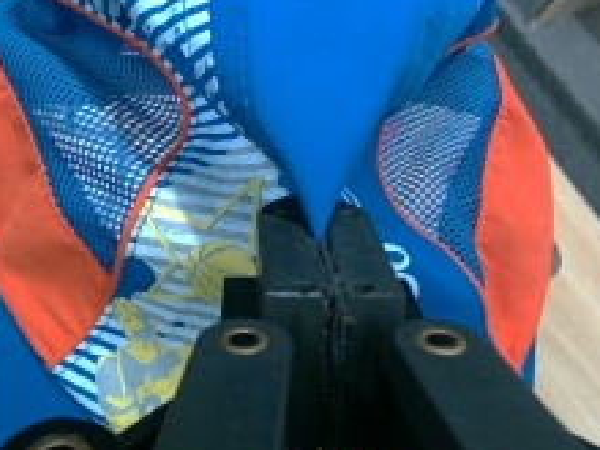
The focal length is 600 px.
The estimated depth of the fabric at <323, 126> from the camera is 11 centimeters.
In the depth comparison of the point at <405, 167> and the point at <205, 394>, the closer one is the point at <205, 394>.
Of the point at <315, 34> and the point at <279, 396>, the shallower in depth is the point at <279, 396>.
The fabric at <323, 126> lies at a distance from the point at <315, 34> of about 2 centimeters.
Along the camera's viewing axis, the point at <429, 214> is 14 centimeters out.
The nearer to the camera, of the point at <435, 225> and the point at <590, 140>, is the point at <435, 225>.
